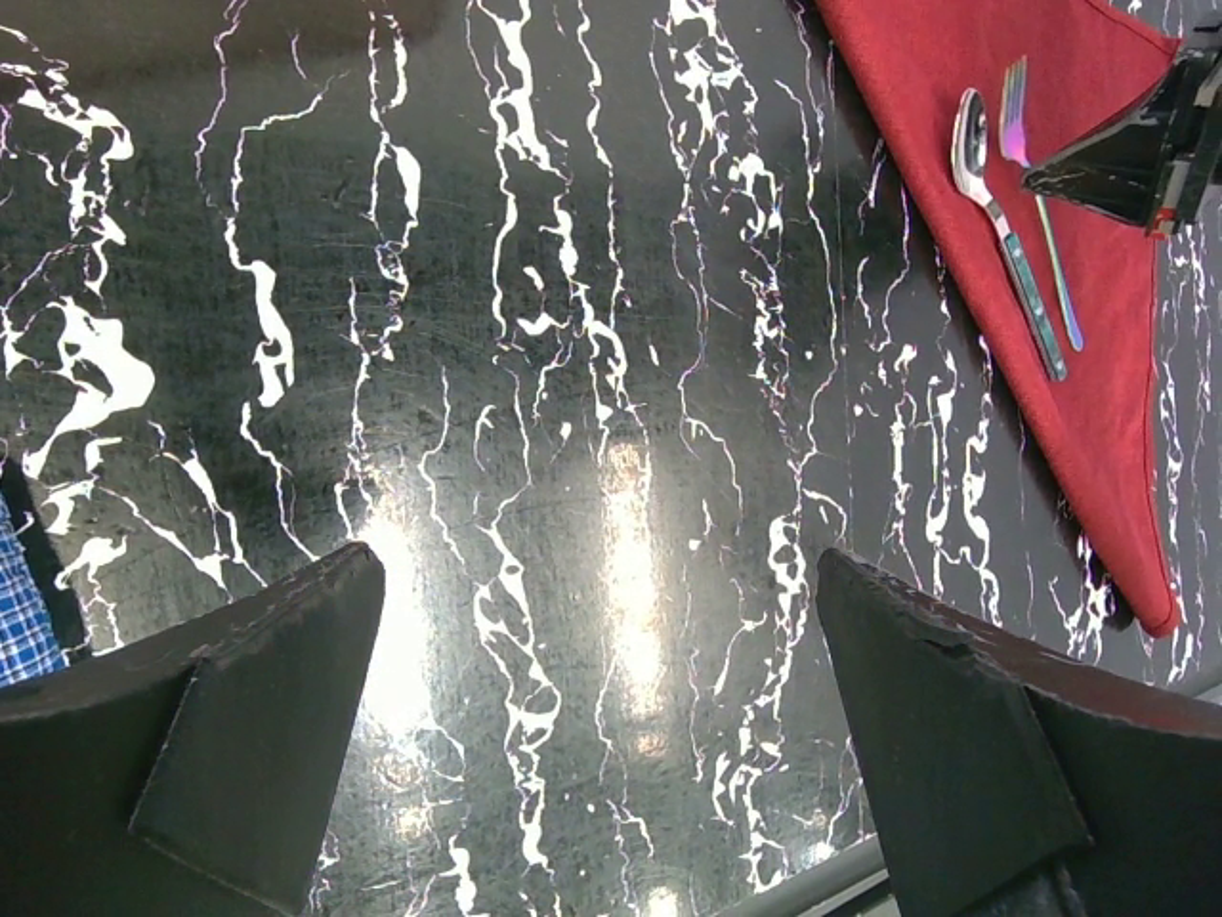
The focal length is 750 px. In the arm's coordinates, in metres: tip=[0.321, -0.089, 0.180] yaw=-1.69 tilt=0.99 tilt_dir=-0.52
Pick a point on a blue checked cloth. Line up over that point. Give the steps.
Blue checked cloth: pixel (31, 654)
Spot straight below the gripper: (388, 516)
Error right in the picture ≈ -0.109 m
Error up in the picture ≈ -0.036 m
Picture right, in the arm's axes = (cos(yaw), sin(yaw)) = (cos(-1.69), sin(-1.69)) = (-0.119, -0.993)
Picture up, in the arm's axes = (-sin(yaw), cos(yaw)) = (0.993, -0.119)
Move = error right * picture right + error up * picture up = -0.109 * (-0.119, -0.993) + (-0.036) * (0.993, -0.119) = (-0.023, 0.113) m
Target = tip + move = (0.321, -0.089) + (-0.023, 0.113) = (0.298, 0.024) m
Distance to move = sqrt((-0.023)^2 + 0.113^2) = 0.115 m
Lined up before the move (within 0.02 m)? 0.115 >= 0.02, so no
